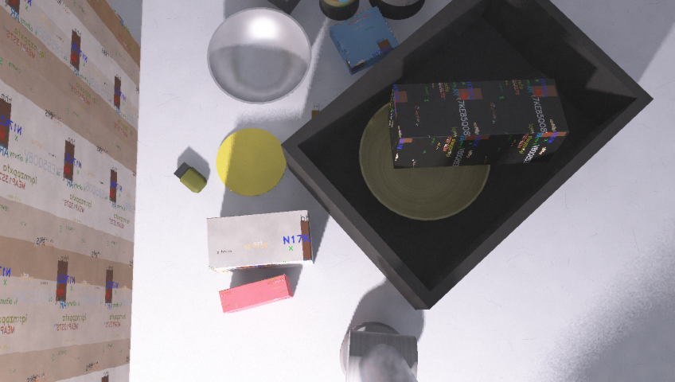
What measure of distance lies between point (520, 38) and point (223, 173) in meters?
0.460

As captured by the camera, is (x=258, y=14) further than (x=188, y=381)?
Yes

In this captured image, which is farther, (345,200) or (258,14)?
(258,14)

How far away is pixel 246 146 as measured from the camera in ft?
2.680

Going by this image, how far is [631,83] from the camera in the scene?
2.349 feet

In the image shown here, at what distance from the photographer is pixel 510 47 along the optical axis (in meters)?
0.851

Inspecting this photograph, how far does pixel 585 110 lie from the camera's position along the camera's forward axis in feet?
2.681

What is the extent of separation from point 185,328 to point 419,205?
1.159 feet

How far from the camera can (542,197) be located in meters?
0.686

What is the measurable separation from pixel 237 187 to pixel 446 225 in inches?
11.52

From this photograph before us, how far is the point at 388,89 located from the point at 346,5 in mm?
136

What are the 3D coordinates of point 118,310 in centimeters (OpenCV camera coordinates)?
(-50.2, 27.4, 132.8)

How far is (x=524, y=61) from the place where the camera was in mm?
847

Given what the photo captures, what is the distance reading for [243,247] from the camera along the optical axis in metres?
0.717

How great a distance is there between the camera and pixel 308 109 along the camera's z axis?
833 mm

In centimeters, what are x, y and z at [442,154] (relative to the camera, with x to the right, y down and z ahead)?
(13.0, -4.5, 71.3)

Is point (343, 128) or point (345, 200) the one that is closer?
point (345, 200)
